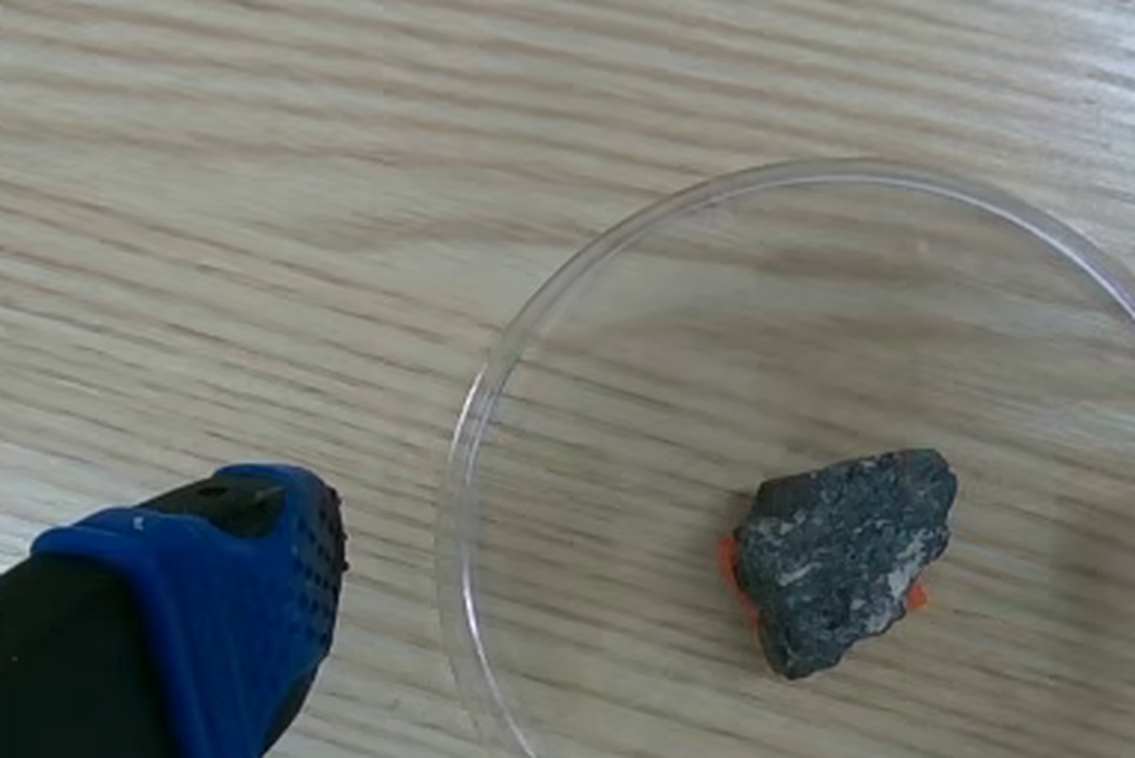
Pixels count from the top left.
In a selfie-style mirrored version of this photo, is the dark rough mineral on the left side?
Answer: yes
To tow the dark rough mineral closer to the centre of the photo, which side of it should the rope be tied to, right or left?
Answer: left
